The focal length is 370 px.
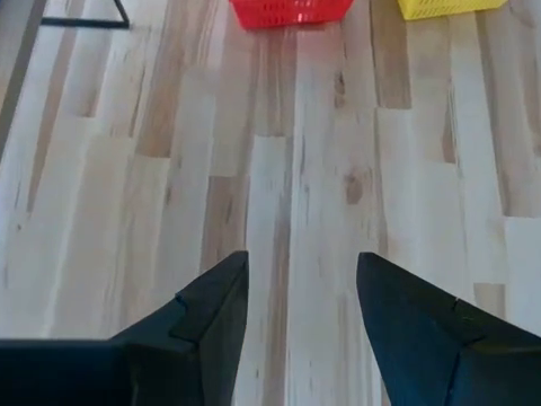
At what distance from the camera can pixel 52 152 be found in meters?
0.40

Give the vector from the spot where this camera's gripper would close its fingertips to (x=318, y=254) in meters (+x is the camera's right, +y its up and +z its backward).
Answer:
(0.036, -0.031, -0.257)

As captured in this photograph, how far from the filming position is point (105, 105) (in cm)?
41.6

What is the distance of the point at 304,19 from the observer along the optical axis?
1.438 feet

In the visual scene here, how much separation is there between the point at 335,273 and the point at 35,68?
0.41 m

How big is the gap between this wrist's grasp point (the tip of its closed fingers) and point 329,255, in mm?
263

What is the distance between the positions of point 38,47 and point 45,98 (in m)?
0.07

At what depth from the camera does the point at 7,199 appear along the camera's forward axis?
0.38m

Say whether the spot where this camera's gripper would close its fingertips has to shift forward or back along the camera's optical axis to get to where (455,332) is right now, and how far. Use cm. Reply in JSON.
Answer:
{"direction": "back", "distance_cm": 4.8}

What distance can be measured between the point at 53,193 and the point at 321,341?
1.028 ft

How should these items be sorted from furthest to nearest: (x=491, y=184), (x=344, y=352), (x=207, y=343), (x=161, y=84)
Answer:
(x=161, y=84) > (x=491, y=184) > (x=344, y=352) > (x=207, y=343)

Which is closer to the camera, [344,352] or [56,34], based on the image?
[344,352]

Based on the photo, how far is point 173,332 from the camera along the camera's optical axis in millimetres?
61

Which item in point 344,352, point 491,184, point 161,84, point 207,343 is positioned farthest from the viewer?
point 161,84

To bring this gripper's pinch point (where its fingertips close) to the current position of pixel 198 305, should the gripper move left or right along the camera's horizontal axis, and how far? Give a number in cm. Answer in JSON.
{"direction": "left", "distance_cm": 2.6}

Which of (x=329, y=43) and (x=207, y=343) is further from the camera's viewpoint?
(x=329, y=43)

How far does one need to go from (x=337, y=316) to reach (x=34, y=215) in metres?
0.32

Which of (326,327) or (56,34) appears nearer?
(326,327)

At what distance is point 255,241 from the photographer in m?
0.37

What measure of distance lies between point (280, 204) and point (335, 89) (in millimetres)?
153

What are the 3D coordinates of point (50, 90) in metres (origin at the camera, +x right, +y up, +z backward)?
(-0.253, 0.129, -0.421)

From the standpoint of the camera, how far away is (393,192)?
38.4cm

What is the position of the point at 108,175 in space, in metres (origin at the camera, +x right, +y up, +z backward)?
(-0.172, 0.029, -0.391)

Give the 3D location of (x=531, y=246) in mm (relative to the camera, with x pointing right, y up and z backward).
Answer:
(268, -45, -367)

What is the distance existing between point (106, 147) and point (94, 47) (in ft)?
0.44

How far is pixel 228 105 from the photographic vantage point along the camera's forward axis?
0.42 m

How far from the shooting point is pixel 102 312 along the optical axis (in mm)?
352
